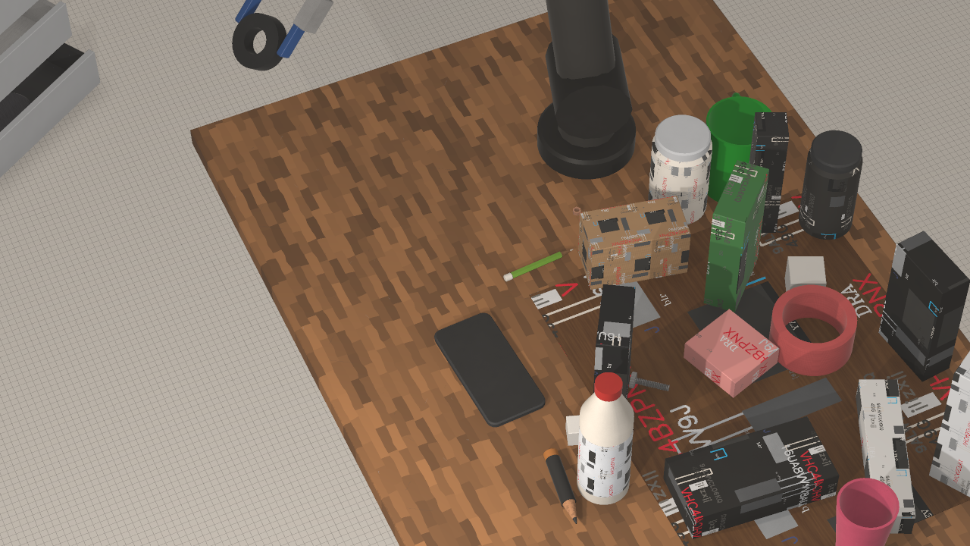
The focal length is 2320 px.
Query: How far does the box located at (750, 477) sit from the phone located at (489, 369)? [centimetres]
Result: 34
Query: Which is the more faraway one, the point at (332, 45) or the box located at (750, 477)?
Result: point at (332, 45)
Query: Quick one: depth of the point at (871, 321)? [centimetres]
Result: 278
Query: The point at (66, 390) vs the phone located at (489, 369): is the first one farther from the camera? Answer yes or no.
Result: yes
Query: Compute the depth of the point at (773, 462) in camera coordinates. [centimetres]
Result: 260
Query: I'd like the distance from the camera to the point at (968, 465). [centimetres]
Result: 258
